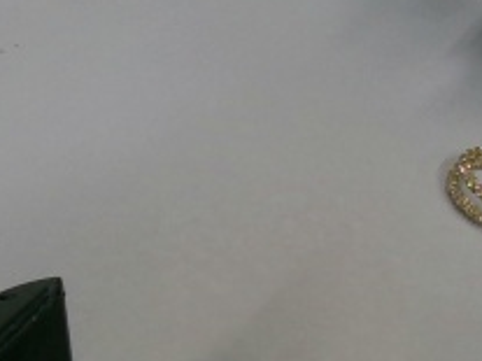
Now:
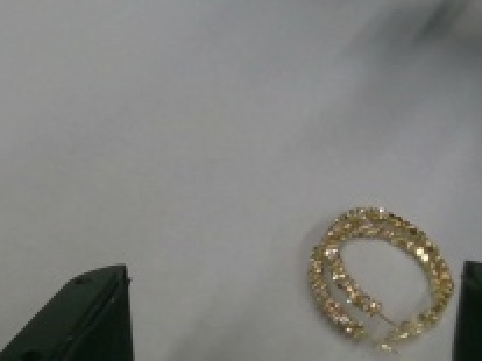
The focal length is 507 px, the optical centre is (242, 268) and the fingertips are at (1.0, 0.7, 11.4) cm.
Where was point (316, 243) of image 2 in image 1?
[451, 168]
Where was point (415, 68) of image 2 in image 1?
out of view
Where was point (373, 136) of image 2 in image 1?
[480, 105]
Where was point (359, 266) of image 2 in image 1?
out of view
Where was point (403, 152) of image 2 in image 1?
out of view
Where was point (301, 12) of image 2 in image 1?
[413, 24]
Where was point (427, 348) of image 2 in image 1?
out of view
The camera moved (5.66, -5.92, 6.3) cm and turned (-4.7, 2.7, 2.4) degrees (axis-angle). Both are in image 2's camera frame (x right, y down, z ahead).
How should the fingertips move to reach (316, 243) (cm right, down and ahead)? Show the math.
Same point in image 1: (451, 168)
Lens distortion: small
Corrected for the turn = (451, 168) rotated by (4.7, -2.7, -2.4) degrees = (422, 118)
Shift in y = 118 − 243 = -125 px
Pixels from centre = 118 − 268 = -150 px
Depth = (focal length × move down − pixels from centre × move ahead) / shift = (507 × (-5.92) − (-150) × 6.3) / (-125) = (-3001.44 − (-945)) / (-125) = -2056.44 / (-125) = 16.5 cm
Right of the camera = (x − centre x) × depth / focal length = (316 − 242) × 16.5 / 507 = 2.4 cm
Down from the camera = (y − centre y) × depth / focal length = (243 − 268) × 16.5 / 507 = -0.8 cm
From the fingertips = (right, down, depth) − fingertips = (2.4, -0.8, 16.5) − (1.0, 0.7, 11.4) = (1.4, -1.5, 5.1) cm
Would closing now pinch that exact spot? no
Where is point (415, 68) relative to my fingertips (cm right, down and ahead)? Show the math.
Same point in image 1: out of view, so can't triangulate
Depth by eye ≈ 22.5 cm
Right of the camera = (x − centre x) × depth / focal length = (415 − 242) × 22.5 / 507 = 7.7 cm
Down from the camera = (y − centre y) × depth / focal length = (68 − 268) × 22.5 / 507 = -8.9 cm
From the fingertips = (right, down, depth) − fingertips = (7.7, -8.9, 22.5) − (1.0, 0.7, 11.4) = (6.7, -9.6, 11.1) cm
Would closing now pinch that exact spot? no
